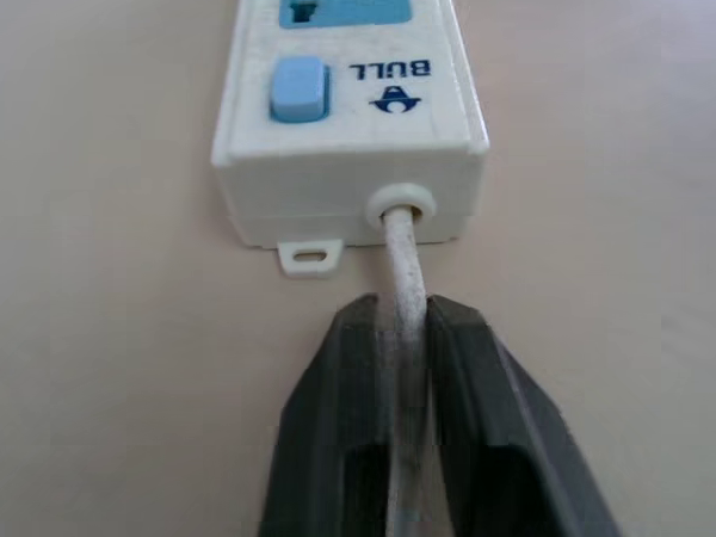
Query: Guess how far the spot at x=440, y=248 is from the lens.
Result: Approx. 12.8 cm
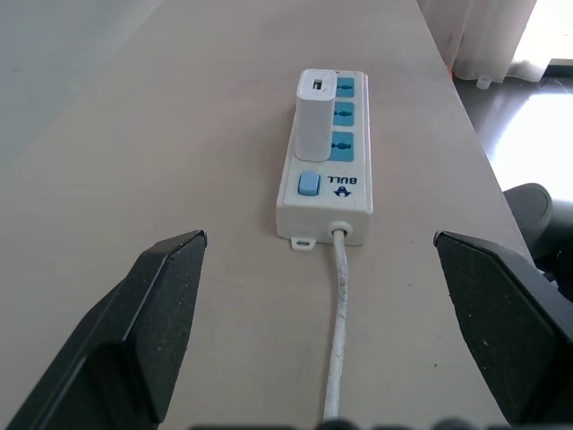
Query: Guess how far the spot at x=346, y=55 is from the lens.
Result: Approx. 40.1 cm
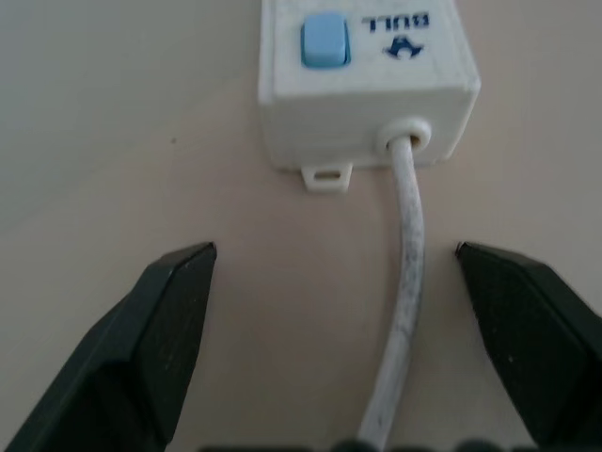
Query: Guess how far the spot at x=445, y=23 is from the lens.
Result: Approx. 9.8 cm
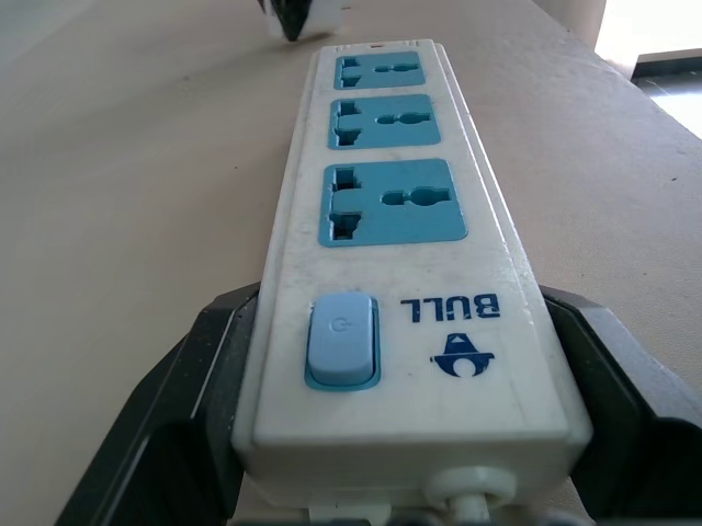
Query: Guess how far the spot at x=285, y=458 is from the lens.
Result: Approx. 6.7 cm
